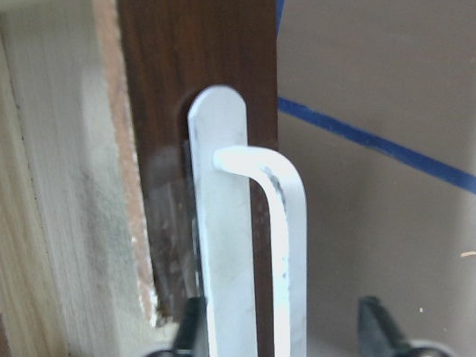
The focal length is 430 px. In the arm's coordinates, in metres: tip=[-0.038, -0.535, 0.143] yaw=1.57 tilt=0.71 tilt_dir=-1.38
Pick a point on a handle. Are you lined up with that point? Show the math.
Handle: pixel (286, 231)
Where the gripper would land if lowered vertically: (282, 314)
Gap right in the picture ~ 0.002 m
Gap up in the picture ~ 0.035 m
Picture right, in the arm's axes = (cos(yaw), sin(yaw)) = (cos(1.57), sin(1.57)) = (0.001, 1.000)
Picture up, in the arm's axes = (-sin(yaw), cos(yaw)) = (-1.000, 0.001)
Move = gap right * picture right + gap up * picture up = 0.002 * (0.001, 1.000) + 0.035 * (-1.000, 0.001) = (-0.035, 0.002) m
Target = tip + move = (-0.038, -0.535) + (-0.035, 0.002) = (-0.073, -0.533) m
Length of the move = sqrt((-0.035)**2 + 0.002**2) = 0.035 m
Lined up (within 0.02 m)? 0.035 >= 0.02, so no
